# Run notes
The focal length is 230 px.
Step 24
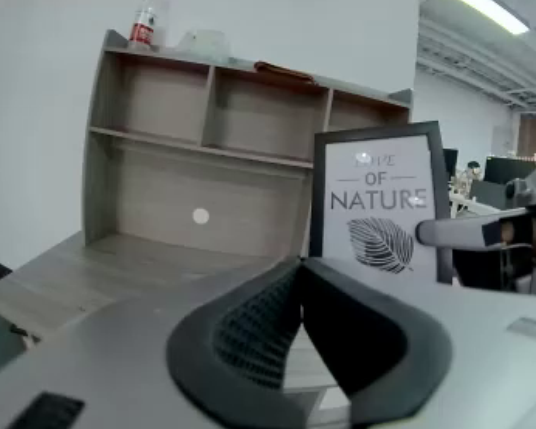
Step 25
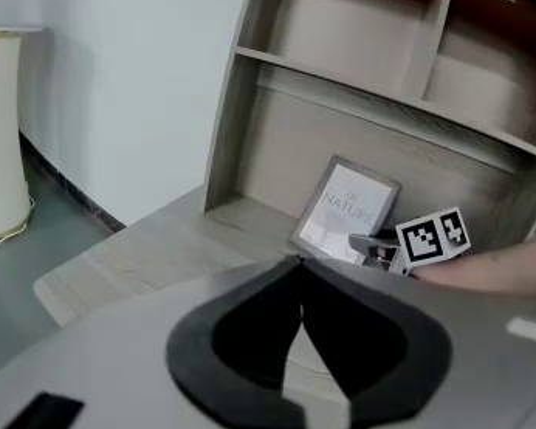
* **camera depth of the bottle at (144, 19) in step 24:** 0.472 m
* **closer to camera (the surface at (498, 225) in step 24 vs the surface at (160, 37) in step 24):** The surface at (498, 225) in step 24
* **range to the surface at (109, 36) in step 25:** 0.555 m
